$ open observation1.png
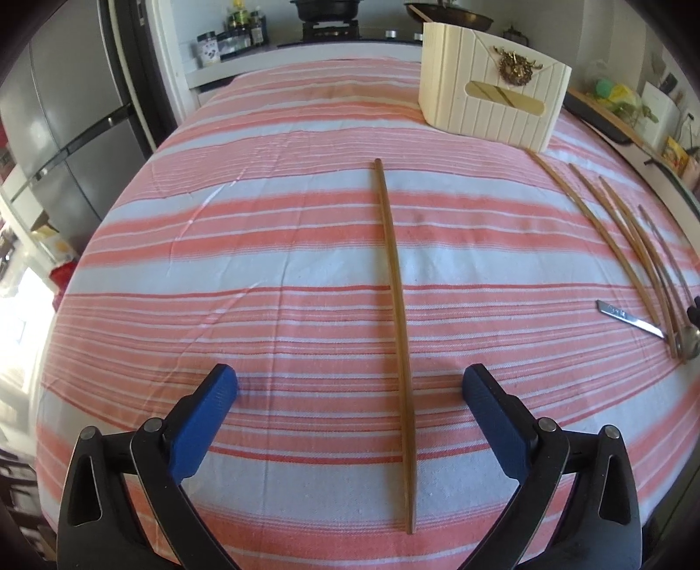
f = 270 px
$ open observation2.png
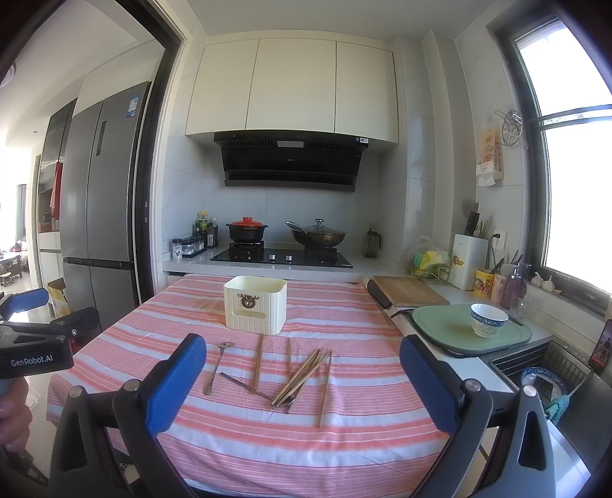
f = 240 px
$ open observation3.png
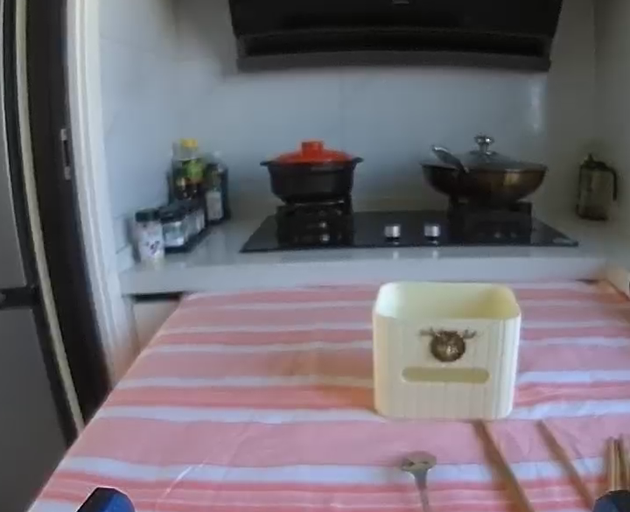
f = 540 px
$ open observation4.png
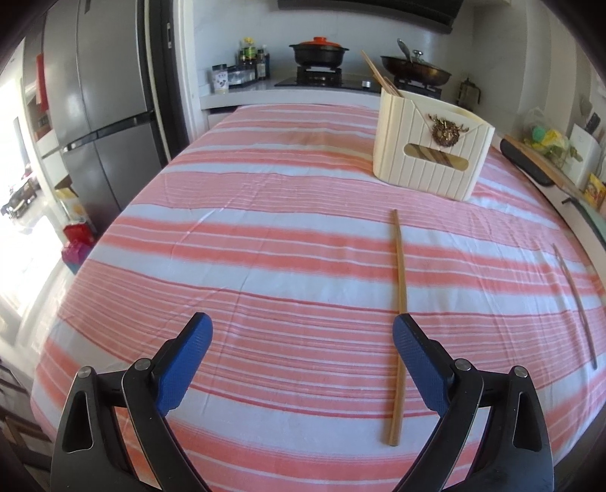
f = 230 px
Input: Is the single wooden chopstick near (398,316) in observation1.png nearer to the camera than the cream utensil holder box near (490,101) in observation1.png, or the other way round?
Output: the single wooden chopstick
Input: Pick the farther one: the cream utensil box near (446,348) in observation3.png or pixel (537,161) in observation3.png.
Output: pixel (537,161) in observation3.png
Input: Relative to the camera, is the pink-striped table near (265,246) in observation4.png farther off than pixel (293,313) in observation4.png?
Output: yes
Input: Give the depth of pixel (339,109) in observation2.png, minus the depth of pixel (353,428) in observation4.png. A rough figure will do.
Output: 99 centimetres
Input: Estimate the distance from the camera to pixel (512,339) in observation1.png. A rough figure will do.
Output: 11 centimetres
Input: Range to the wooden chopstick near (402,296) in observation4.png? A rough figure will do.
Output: 18 centimetres
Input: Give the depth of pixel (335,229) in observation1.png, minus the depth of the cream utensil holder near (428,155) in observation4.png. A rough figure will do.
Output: -9 centimetres
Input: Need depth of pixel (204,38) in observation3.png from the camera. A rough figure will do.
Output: 151 centimetres
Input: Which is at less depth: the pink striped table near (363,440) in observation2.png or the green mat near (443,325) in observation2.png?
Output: the pink striped table
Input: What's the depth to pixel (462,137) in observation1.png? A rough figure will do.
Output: 23 centimetres
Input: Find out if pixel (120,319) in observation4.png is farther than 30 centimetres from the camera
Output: no
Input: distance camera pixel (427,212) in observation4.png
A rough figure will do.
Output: 25 centimetres
